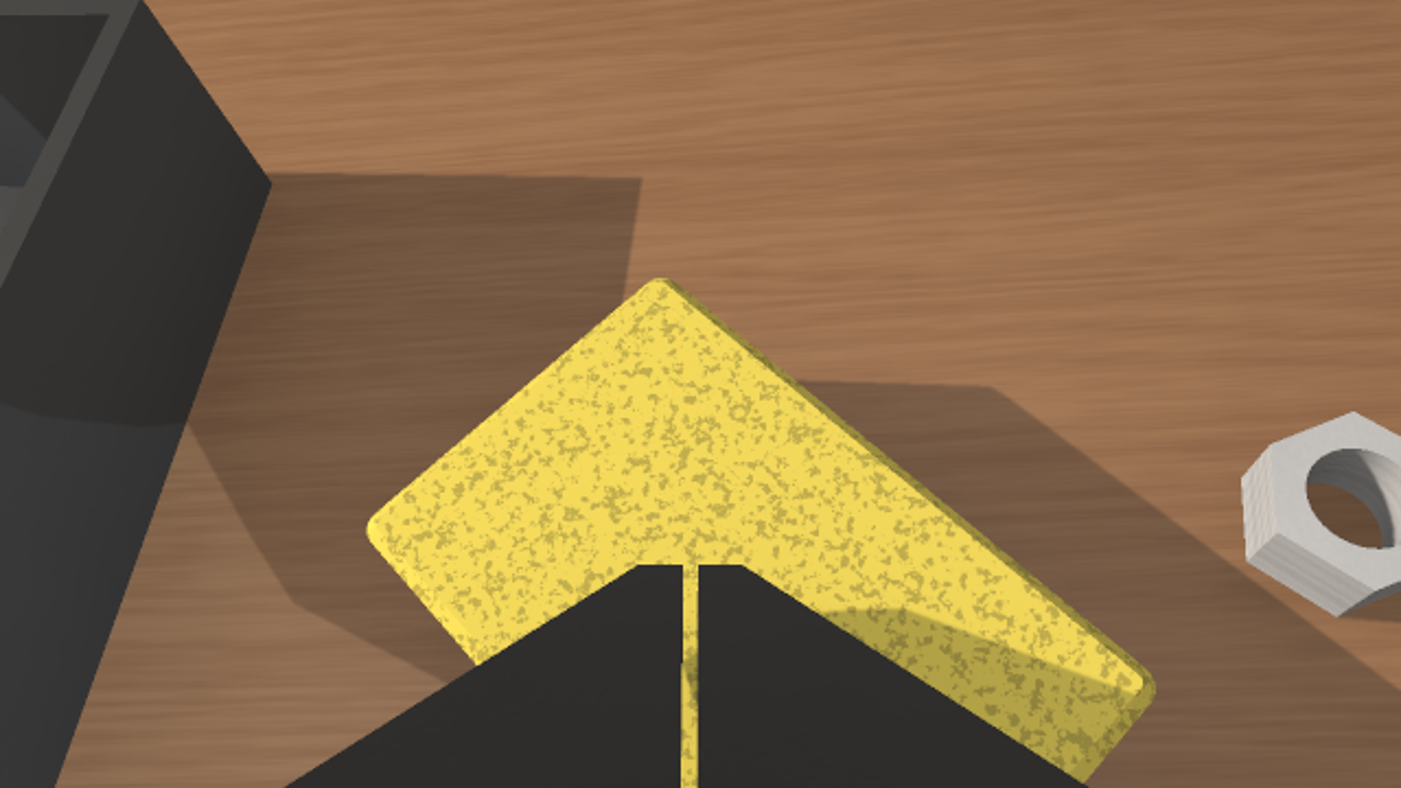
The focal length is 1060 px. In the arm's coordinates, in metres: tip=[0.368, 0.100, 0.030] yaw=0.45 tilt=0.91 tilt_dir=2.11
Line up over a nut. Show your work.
Nut: at (1294, 530)
Where the gripper would land if lowered vertically: (695, 621)
Gap right in the image ≈ 0.088 m
Gap up in the image ≈ 0.017 m
Image right, in the arm's axes = (cos(yaw), sin(yaw)) = (cos(0.45), sin(0.45)) = (0.900, 0.435)
Image up, in the arm's axes = (-sin(yaw), cos(yaw)) = (-0.435, 0.900)
Move = gap right × image right + gap up × image up = 0.088 × (0.900, 0.435) + 0.017 × (-0.435, 0.900) = (0.072, 0.054) m
Goal = tip + move = (0.368, 0.100) + (0.072, 0.054) = (0.440, 0.154) m
Length of the move = √(0.072² + 0.054²) = 0.090 m
Already lined up (within 0.02 m)? 0.090 ≥ 0.02, so no
